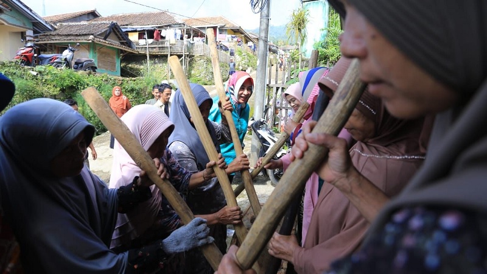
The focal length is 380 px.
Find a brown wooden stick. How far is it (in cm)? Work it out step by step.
Pixel: (301, 167)
Opposite edges: (240, 265), (357, 61)
Size in pixels = √((357 - 240)² + (265 - 61)²) = 235 px
Real size ≈ 81.8 cm
Distance = focal length · real size / size in pixels = 380 · 81.8 / 235 = 132.3 cm
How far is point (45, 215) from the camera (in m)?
1.663
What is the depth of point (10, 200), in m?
1.632
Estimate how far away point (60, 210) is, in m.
1.704
